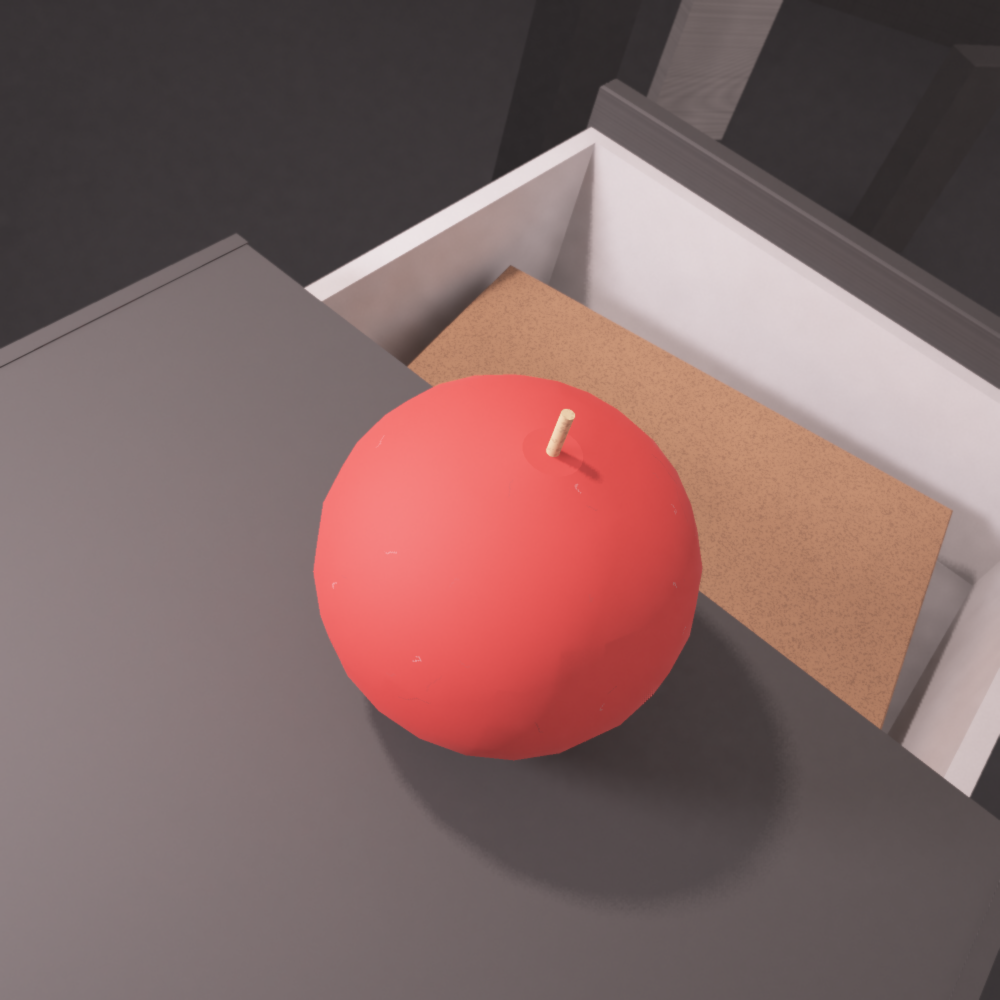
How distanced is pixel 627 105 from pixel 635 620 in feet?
1.019

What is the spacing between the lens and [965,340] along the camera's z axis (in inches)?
15.23

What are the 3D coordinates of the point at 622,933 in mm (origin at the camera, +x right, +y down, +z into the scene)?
(25, 89, 205)

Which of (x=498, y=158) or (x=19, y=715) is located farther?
(x=498, y=158)

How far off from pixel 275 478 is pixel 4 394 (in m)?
0.071

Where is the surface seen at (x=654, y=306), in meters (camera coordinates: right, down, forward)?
(0.071, -0.089, 0.462)

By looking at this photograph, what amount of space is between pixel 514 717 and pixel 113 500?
120 millimetres

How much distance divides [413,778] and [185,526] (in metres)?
0.082

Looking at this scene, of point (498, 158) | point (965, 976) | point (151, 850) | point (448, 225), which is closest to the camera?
point (151, 850)

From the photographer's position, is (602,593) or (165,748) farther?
(165,748)

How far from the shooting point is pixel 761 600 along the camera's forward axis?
1.136ft

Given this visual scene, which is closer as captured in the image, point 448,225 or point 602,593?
point 602,593

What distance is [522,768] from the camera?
0.222 m

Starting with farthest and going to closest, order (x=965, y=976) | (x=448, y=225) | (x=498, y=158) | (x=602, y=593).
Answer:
(x=498, y=158) > (x=448, y=225) > (x=965, y=976) > (x=602, y=593)

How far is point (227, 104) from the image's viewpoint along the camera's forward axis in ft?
7.482

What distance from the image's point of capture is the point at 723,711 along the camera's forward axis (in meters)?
0.242

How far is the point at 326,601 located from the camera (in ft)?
0.628

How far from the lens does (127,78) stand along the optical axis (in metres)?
2.257

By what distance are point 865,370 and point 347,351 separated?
0.231 meters

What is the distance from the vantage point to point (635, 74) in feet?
9.123

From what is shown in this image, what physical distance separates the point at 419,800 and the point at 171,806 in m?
0.050

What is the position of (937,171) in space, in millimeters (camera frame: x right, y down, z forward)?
(1016, -763, 2320)

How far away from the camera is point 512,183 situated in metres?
0.401
